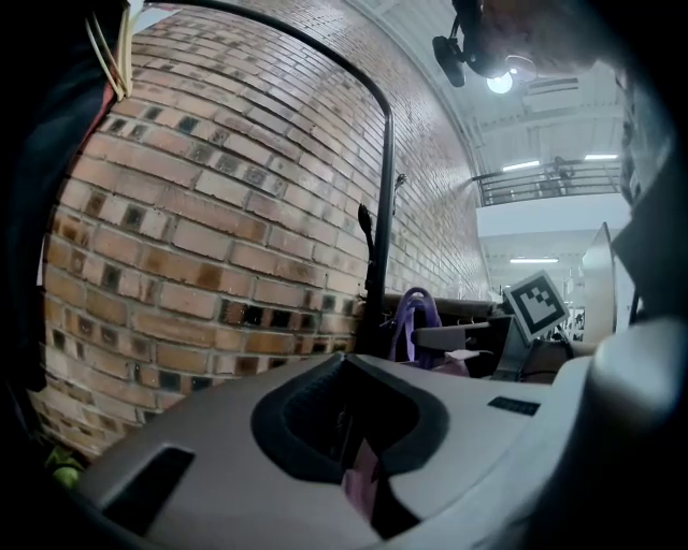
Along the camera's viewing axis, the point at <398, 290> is 68.4 centimetres out.
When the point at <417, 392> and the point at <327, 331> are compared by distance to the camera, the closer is the point at <417, 392>.
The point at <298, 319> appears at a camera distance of 39.6 centimetres.
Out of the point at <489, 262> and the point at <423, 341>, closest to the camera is the point at <423, 341>.
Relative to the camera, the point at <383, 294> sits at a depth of 22.5 centimetres.
